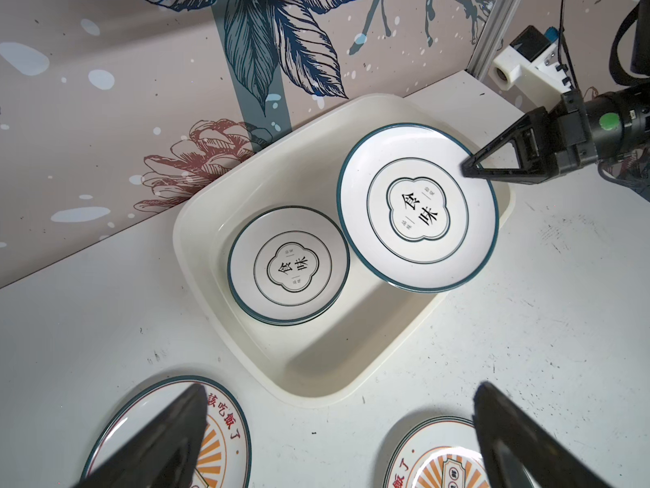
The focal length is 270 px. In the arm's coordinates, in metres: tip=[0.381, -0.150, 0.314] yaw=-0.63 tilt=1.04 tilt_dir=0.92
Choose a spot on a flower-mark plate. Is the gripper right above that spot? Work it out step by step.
Flower-mark plate: at (223, 466)
Where the gripper would land: (328, 418)
Offset right in the picture ≈ -0.120 m
Offset up in the picture ≈ -0.043 m
Picture right, in the arm's axes = (cos(yaw), sin(yaw)) = (cos(-0.63), sin(-0.63)) = (0.808, -0.589)
Picture up, in the arm's axes = (-sin(yaw), cos(yaw)) = (0.589, 0.808)
Move = offset right * picture right + offset up * picture up = -0.120 * (0.808, -0.589) + (-0.043) * (0.589, 0.808) = (-0.122, 0.036) m
Target = tip + move = (0.381, -0.150) + (-0.122, 0.036) = (0.259, -0.114) m
Length of the move = sqrt((-0.122)^2 + 0.036^2) = 0.127 m
Lined up (within 0.02 m)? 0.127 >= 0.02, so no
